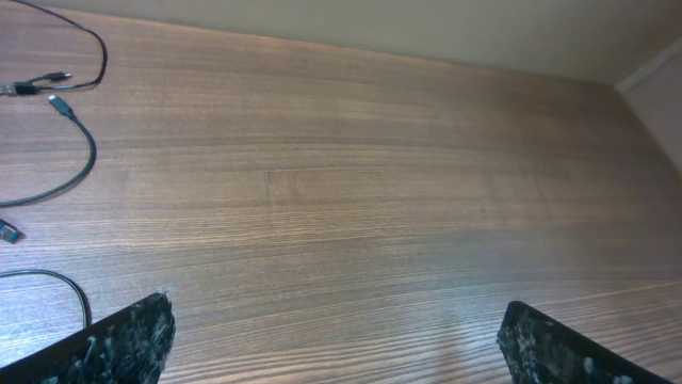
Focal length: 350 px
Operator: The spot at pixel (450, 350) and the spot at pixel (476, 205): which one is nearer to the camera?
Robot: the spot at pixel (450, 350)
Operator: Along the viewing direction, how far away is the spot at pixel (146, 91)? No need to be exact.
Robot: 0.47 m
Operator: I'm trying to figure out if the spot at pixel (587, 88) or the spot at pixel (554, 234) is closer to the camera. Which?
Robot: the spot at pixel (554, 234)
